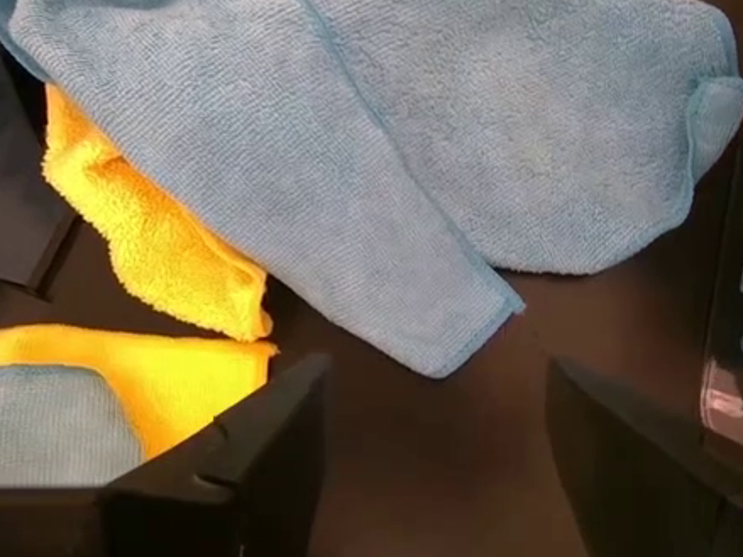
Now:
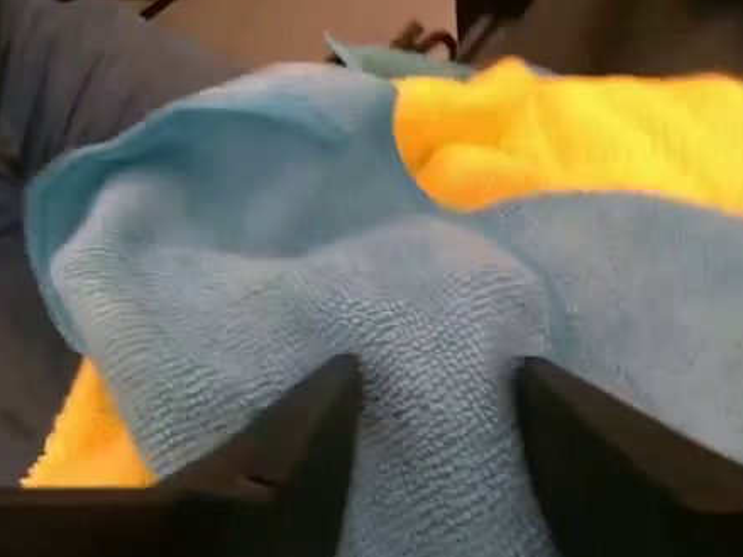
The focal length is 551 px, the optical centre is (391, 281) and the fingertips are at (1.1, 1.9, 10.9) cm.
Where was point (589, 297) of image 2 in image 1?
[340, 8]
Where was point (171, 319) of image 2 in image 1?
[92, 54]
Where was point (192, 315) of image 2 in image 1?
[102, 49]
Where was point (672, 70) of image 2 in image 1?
out of view
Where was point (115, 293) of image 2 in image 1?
[54, 44]
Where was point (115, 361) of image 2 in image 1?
[67, 83]
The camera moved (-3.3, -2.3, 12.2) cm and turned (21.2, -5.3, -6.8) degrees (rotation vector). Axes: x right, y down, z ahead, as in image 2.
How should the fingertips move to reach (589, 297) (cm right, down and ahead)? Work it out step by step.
Match in image 1: (340, 8)
Lens distortion: small
With the camera's turn undone = (340, 8) rotated by (-21.2, 5.3, 6.8) degrees = (412, 231)
Shift in x = 412 − 589 = -177 px
Pixels from centre = 412 − 391 = 21 px
Depth = (focal length × move right − pixels from centre × move ahead) / shift = (551 × (-3.3) − 21 × 12.2) / (-177) = (-1818.3 − 256.2) / (-177) = -2074.5 / (-177) = 11.7 cm
Right of the camera = (x − centre x) × depth / focal length = (589 − 391) × 11.7 / 551 = 4.2 cm
Down from the camera = (y − centre y) × depth / focal length = (297 − 281) × 11.7 / 551 = 0.3 cm
From the fingertips = (right, down, depth) − fingertips = (4.2, 0.3, 11.7) − (1.1, 1.9, 10.9) = (3.1, -1.6, 0.8) cm
Between the fingers? maybe
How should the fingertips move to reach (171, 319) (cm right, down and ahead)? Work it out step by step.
Match in image 1: (92, 54)
Lens distortion: small
With the camera's turn undone = (92, 54) rotated by (-21.2, 5.3, 6.8) degrees = (190, 247)
Shift in y = 247 − 319 = -72 px
Pixels from centre = 247 − 281 = -34 px
Depth = (focal length × move down − pixels from centre × move ahead) / shift = (551 × (-2.3) − (-34) × 12.2) / (-72) = (-1267.3 − (-414.8)) / (-72) = -852.5 / (-72) = 11.8 cm
Right of the camera = (x − centre x) × depth / focal length = (171 − 391) × 11.8 / 551 = -4.7 cm
Down from the camera = (y − centre y) × depth / focal length = (319 − 281) × 11.8 / 551 = 0.8 cm
From the fingertips = (right, down, depth) − fingertips = (-4.7, 0.8, 11.8) − (1.1, 1.9, 10.9) = (-5.8, -1.1, 0.9) cm
Between the fingers? no
